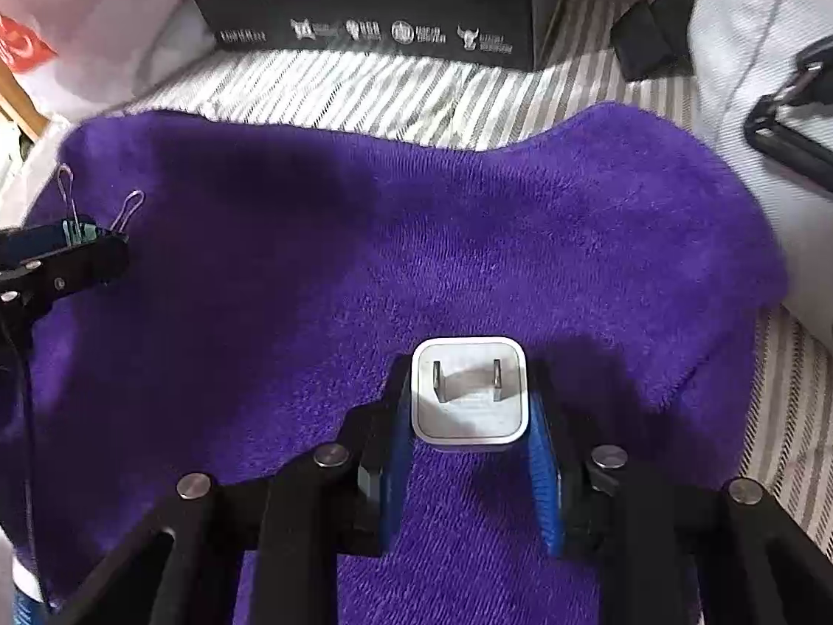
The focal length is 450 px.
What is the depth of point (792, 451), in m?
0.12
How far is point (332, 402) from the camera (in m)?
0.14
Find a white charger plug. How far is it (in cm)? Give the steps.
Location: (471, 403)
Endpoints: (469, 337), (469, 450)
Size in the image = 450 - 337 = 113 px
Physical size ≈ 2.7 cm
Depth = focal length × physical size / size in the image = 450 × 2.7 / 113 = 10.8 cm
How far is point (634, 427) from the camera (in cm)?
11.9
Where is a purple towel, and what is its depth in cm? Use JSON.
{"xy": [295, 260], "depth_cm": 16.3}
